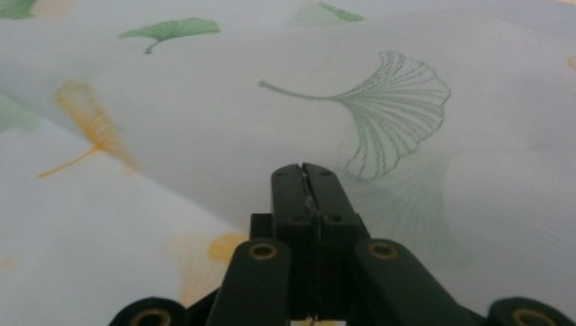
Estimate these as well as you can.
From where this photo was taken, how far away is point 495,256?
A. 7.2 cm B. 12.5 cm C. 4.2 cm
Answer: B. 12.5 cm
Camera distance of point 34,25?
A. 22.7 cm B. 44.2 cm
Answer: A. 22.7 cm
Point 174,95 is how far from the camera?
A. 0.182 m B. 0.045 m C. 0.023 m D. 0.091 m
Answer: A. 0.182 m
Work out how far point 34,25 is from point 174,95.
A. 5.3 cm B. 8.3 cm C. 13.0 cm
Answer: C. 13.0 cm
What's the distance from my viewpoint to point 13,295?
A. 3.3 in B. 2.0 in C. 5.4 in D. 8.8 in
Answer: C. 5.4 in
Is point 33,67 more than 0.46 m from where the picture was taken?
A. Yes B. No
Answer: B. No
